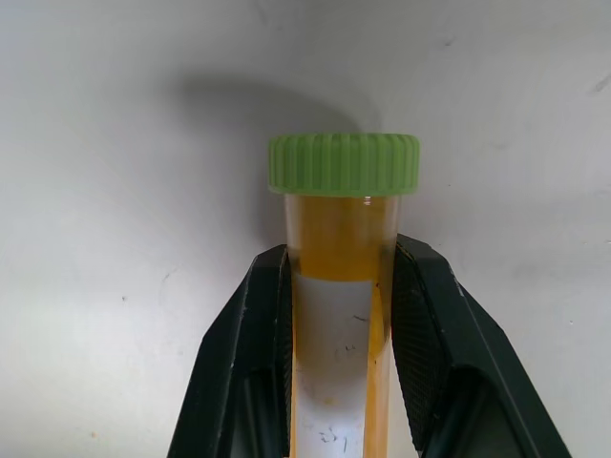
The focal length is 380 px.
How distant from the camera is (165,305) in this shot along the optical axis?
0.377ft

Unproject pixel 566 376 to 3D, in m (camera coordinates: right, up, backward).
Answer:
(0.078, -0.043, -0.108)

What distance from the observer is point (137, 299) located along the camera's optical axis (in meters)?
0.115

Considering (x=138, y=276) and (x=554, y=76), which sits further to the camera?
(x=138, y=276)

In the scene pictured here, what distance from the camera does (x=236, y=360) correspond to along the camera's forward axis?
6.1cm

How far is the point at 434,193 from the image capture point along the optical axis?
9.4 cm

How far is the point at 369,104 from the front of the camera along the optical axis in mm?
92

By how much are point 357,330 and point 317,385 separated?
0.65 inches

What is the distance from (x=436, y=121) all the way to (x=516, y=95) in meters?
0.019

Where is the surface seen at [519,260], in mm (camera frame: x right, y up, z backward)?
(59, -8, -98)

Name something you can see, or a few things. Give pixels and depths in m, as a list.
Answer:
- yellow test tube (342, 223): 0.077 m

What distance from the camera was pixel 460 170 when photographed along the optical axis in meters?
0.092

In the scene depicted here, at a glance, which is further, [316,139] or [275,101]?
[275,101]

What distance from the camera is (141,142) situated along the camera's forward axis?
102 mm

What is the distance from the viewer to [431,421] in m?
0.063

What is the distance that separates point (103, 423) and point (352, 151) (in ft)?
0.418

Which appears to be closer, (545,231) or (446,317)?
(446,317)

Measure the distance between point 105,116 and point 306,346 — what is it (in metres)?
0.080
